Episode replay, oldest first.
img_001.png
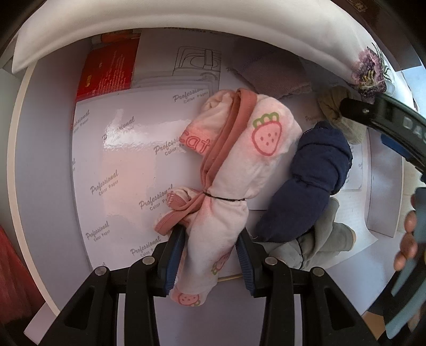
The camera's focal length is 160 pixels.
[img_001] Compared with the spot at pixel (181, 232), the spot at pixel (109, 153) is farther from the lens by 26 mm.
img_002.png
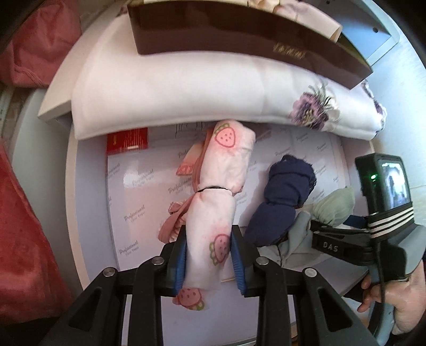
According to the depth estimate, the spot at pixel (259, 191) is 264 mm from the camera.
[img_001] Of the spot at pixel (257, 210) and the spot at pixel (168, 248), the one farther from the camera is the spot at pixel (257, 210).
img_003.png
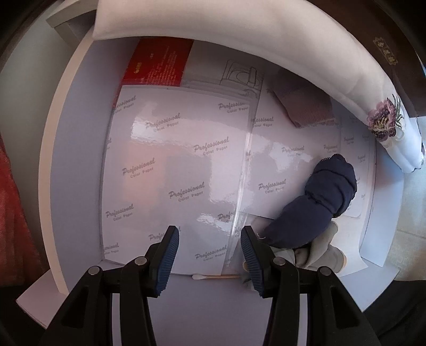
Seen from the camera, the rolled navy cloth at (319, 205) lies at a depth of 202 mm.
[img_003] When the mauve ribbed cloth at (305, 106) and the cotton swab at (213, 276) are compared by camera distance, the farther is the cotton swab.
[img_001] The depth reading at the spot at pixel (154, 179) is 145 mm.
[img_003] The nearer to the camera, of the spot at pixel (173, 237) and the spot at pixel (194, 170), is the spot at pixel (173, 237).
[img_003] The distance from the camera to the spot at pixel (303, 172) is 235 mm.
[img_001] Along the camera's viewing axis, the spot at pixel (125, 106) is 130 mm out.
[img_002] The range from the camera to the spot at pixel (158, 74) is 116 mm.
